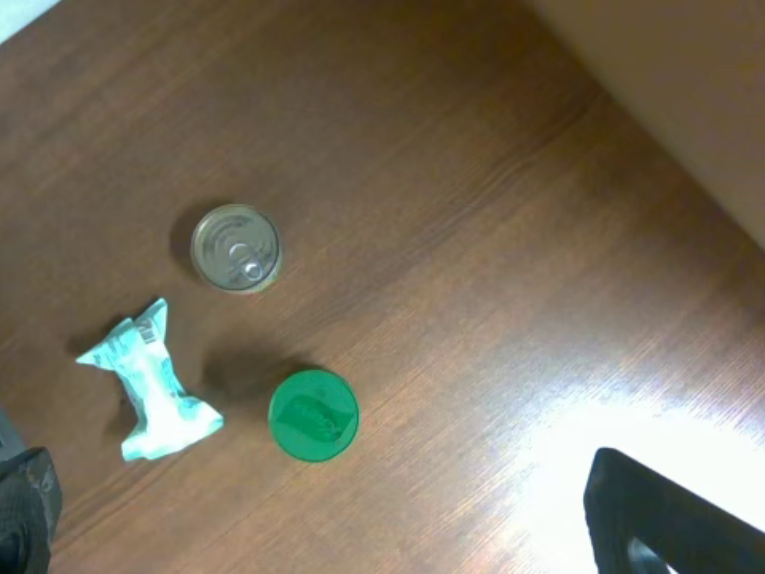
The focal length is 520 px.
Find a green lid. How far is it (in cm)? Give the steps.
Location: (314, 405)
Edge pixels: (293, 374), (334, 456)
Apparent size = √((334 - 293)² + (456 - 374)²) = 92 px
Physical size ≈ 6.4 cm
Depth = focal length × physical size / apparent size = 520 × 6.4 / 92 = 36.2 cm
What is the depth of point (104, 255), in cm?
46.9
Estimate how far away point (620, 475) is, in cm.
8.4
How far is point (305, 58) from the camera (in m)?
0.498
